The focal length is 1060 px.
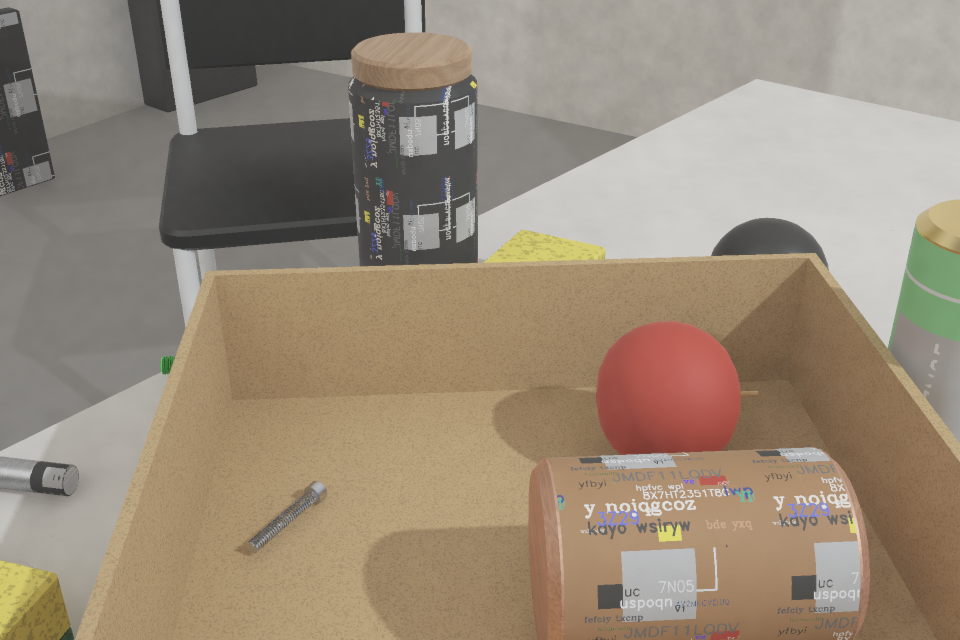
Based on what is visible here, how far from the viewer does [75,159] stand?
114.46 inches

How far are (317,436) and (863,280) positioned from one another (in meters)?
0.360

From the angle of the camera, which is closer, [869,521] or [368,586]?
[368,586]

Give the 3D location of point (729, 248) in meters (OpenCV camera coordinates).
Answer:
(0.136, -0.039, 0.580)

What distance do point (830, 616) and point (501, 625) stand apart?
4.83 inches

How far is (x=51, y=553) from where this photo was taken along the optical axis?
17.73 inches

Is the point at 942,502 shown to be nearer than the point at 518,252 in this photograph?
Yes

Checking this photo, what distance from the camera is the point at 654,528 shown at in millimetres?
357

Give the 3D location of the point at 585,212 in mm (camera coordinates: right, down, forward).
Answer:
(75, -76, 755)

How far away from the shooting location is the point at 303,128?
176.9cm

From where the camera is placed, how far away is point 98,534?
1.512 ft

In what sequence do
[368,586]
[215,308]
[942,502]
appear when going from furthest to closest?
[215,308]
[368,586]
[942,502]

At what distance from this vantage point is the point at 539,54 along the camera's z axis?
3115 mm

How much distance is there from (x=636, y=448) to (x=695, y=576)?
114 millimetres

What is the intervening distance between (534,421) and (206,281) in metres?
0.173

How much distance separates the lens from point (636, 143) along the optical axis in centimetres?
87.5

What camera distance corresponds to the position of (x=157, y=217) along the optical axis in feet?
8.441
